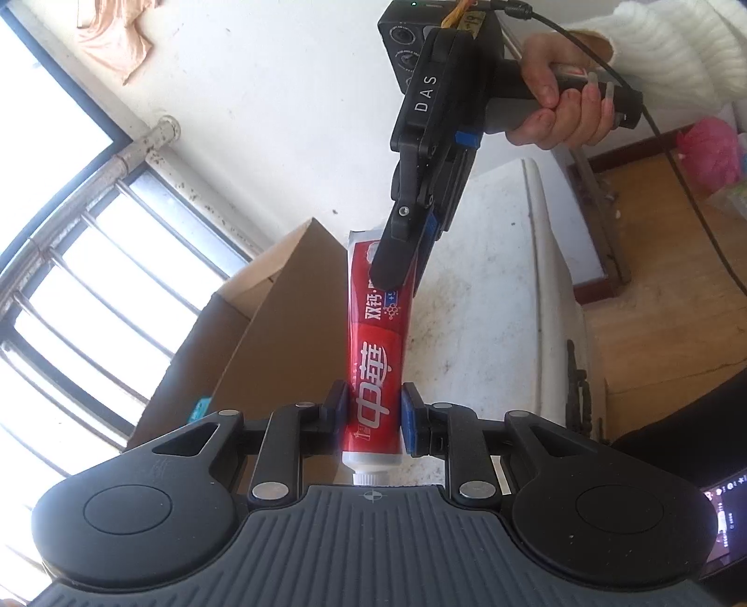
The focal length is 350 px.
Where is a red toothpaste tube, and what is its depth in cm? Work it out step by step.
Location: (377, 314)
Edges: (348, 357), (403, 358)
Size in pixels = √((403 − 348)² + (358 − 357)²) = 55 px
Actual size ≈ 2.0 cm
Distance = focal length × actual size ÷ size in pixels = 350 × 2.0 ÷ 55 = 12.7 cm
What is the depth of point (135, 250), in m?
0.604
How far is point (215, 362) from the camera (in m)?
0.340
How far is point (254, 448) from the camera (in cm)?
8.7
